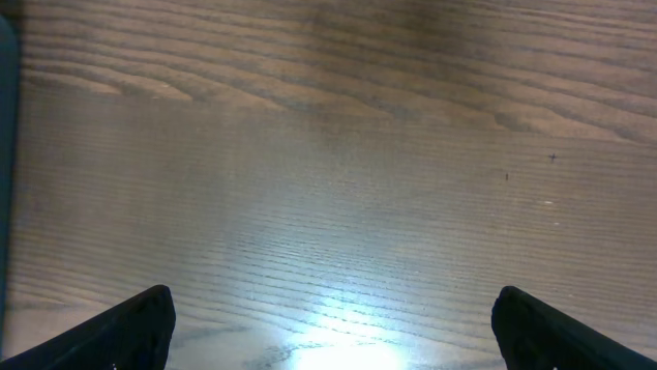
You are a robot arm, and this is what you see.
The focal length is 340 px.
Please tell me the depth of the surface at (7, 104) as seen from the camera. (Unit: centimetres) 27.2
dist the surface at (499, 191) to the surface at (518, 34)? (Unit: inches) 4.8
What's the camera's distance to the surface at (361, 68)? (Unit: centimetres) 26.3
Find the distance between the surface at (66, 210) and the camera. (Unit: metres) 0.283
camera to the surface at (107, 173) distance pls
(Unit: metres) 0.280
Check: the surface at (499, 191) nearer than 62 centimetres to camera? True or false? true
